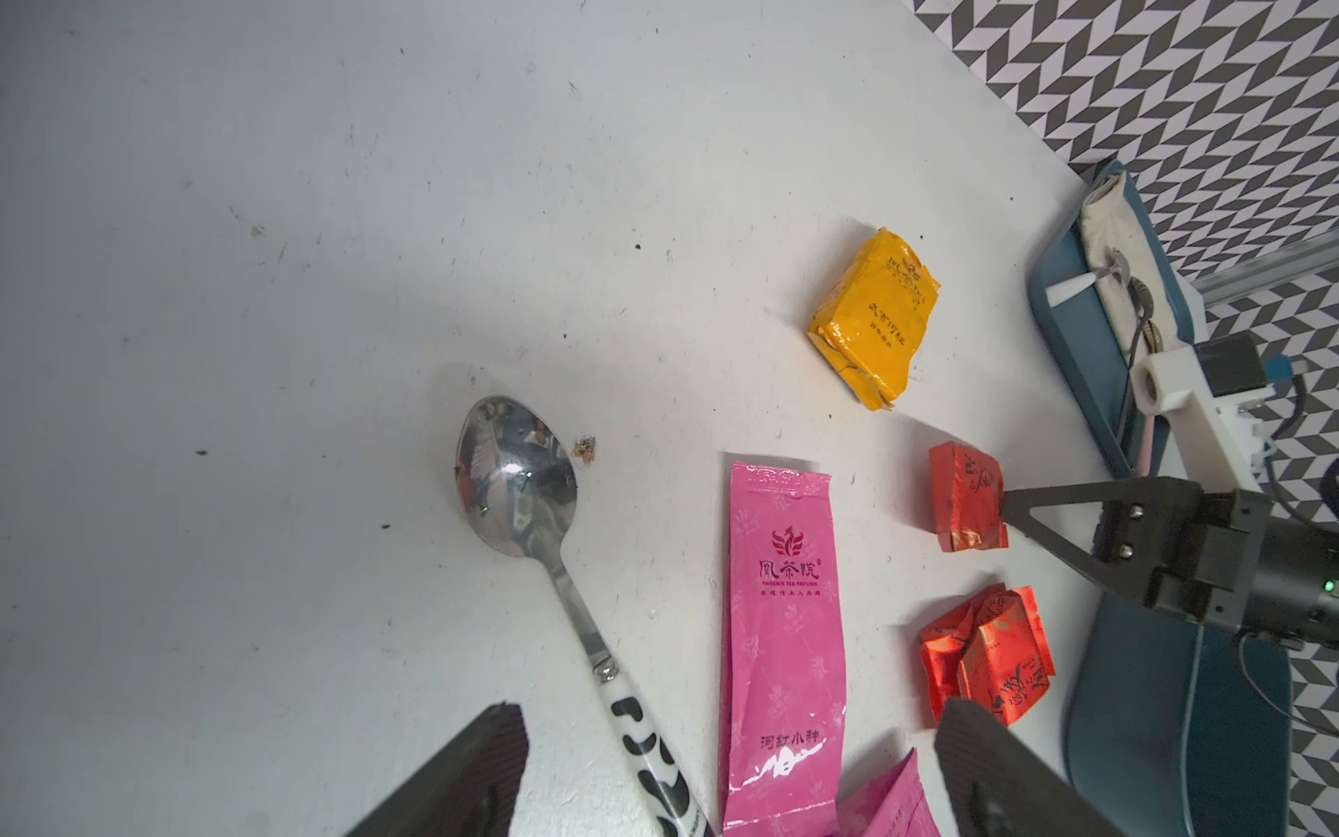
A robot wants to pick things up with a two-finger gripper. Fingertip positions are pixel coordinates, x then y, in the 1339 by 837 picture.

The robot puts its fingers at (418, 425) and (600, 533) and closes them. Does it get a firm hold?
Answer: No

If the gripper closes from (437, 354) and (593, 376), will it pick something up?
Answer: No

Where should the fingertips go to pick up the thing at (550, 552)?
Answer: [[429, 480], [593, 482]]

